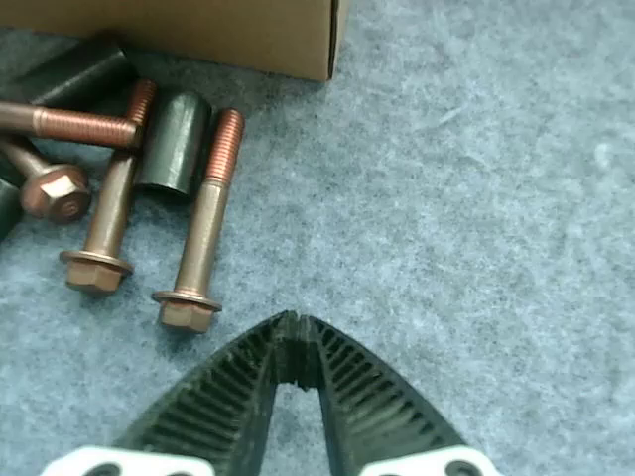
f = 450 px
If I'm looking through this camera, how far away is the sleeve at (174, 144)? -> 14.2 centimeters.
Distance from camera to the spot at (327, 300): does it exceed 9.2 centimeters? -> Yes.
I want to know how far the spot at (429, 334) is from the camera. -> 14.3 centimeters.
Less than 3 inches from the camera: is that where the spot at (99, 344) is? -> No.
